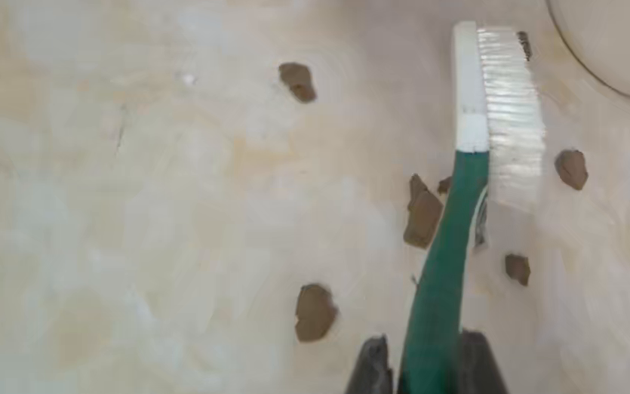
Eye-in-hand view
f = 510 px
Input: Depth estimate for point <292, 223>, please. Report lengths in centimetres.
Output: 29.4 cm.
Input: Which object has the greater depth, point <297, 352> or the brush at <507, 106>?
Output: Point <297, 352>.
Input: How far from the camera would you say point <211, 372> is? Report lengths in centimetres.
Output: 26.7 cm.
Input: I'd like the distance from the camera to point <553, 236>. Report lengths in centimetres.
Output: 33.8 cm.
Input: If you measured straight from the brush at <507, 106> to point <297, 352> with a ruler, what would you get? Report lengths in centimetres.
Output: 17.1 cm.
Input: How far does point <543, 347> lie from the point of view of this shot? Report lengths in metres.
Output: 0.314 m.
